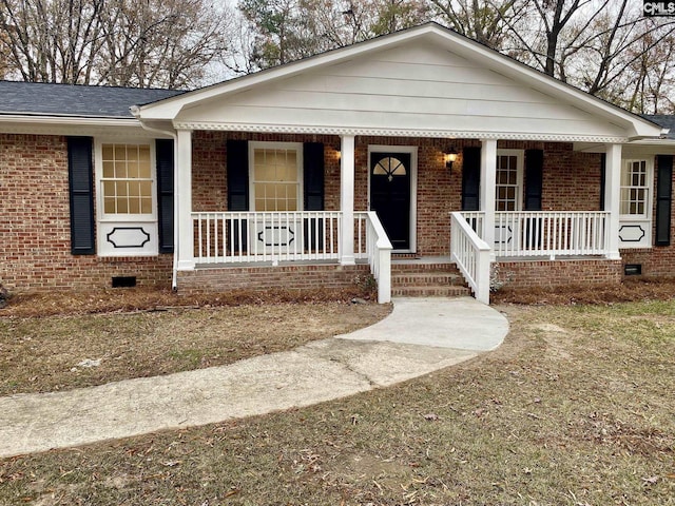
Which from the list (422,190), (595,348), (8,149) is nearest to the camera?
(595,348)

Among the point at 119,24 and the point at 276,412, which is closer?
the point at 276,412

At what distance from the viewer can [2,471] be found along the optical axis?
2680 millimetres

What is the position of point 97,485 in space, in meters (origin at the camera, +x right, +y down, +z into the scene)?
(-1.27, 1.23, 2.55)

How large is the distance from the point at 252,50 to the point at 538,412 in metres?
21.5

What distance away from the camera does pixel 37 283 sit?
8430mm

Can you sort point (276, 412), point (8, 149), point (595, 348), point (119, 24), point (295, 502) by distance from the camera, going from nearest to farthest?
point (295, 502) → point (276, 412) → point (595, 348) → point (8, 149) → point (119, 24)

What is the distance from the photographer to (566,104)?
8.73m

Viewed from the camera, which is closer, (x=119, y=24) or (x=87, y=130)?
(x=87, y=130)

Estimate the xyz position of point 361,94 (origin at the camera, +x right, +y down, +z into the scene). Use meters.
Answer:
(0.40, -2.67, 8.11)

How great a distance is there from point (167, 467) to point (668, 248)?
38.9 feet

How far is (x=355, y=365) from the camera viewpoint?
4.54 meters

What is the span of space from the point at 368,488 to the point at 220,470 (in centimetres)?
83

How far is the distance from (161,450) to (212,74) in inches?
819

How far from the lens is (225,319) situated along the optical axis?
6.43 meters

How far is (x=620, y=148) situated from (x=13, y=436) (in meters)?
9.97

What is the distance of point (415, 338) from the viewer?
17.9ft

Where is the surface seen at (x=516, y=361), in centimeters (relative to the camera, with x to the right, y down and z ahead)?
(173, 105, 467)

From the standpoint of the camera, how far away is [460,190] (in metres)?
10.1

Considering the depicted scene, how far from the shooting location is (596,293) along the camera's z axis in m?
8.20

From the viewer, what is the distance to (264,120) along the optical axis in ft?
25.6

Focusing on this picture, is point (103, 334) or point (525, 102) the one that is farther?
point (525, 102)

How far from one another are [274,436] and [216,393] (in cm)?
92
